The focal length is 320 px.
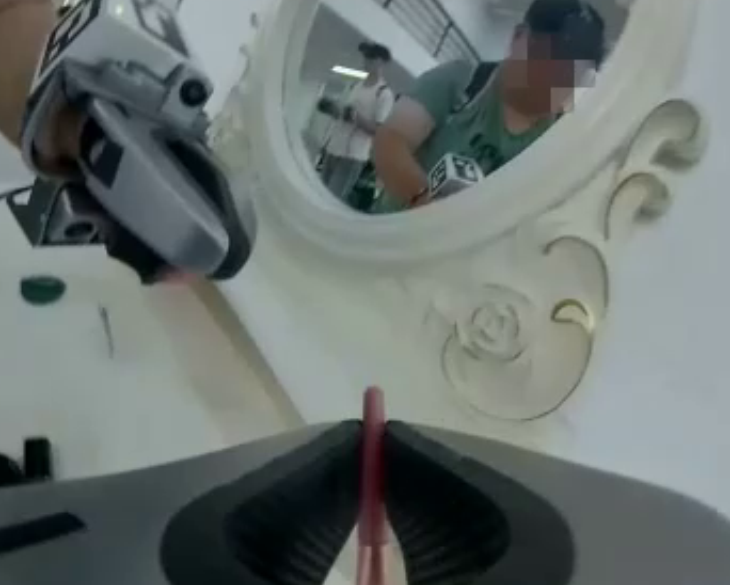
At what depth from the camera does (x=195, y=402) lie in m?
0.286

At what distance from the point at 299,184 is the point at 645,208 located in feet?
1.214

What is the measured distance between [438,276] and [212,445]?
0.839 ft

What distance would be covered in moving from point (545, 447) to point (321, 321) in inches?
9.85

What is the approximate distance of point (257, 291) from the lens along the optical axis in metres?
0.338

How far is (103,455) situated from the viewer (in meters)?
0.202

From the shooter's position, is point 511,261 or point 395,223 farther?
point 395,223

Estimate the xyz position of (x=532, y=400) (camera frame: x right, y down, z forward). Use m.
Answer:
(0.139, 0.092, 0.245)

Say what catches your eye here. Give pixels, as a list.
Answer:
- thin pink stick (370, 549)

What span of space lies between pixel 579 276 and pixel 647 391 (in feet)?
0.345

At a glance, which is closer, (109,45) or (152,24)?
(109,45)

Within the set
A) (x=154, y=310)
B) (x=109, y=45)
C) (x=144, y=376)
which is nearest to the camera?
(x=109, y=45)

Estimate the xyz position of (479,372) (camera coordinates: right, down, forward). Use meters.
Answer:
(0.101, 0.072, 0.273)

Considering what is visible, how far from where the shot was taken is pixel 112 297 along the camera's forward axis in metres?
0.335

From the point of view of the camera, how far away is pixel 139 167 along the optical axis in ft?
0.357

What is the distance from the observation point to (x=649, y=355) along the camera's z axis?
19.0cm

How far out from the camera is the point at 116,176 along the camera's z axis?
109 millimetres

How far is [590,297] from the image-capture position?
214 mm
